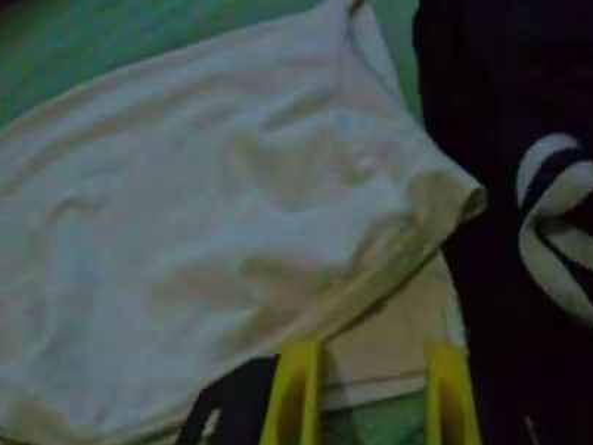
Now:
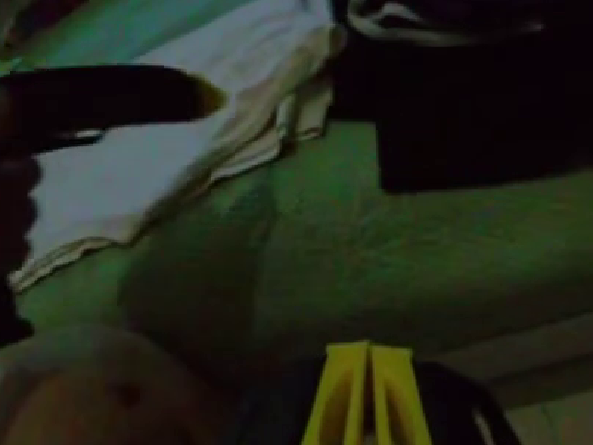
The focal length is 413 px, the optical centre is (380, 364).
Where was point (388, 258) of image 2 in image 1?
out of view
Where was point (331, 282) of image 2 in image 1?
out of view
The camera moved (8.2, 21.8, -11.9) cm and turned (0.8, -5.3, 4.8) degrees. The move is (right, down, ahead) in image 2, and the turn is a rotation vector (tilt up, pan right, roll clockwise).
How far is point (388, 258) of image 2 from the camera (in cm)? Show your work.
Same point in image 1: out of view, so can't triangulate
Depth ≈ 26.5 cm
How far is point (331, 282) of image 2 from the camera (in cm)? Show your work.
Same point in image 1: out of view, so can't triangulate
Depth ≈ 27.0 cm
